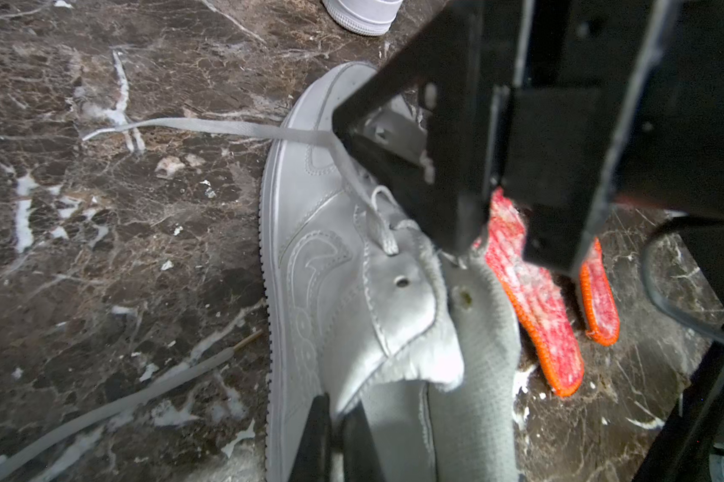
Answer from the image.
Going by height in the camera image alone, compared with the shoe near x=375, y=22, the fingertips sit lower.
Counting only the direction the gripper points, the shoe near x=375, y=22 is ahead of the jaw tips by 264 mm.
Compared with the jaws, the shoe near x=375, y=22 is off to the right.
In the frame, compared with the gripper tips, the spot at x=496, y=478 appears lower.
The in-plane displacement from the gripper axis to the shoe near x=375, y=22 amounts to 43 mm to the right and 143 mm up.
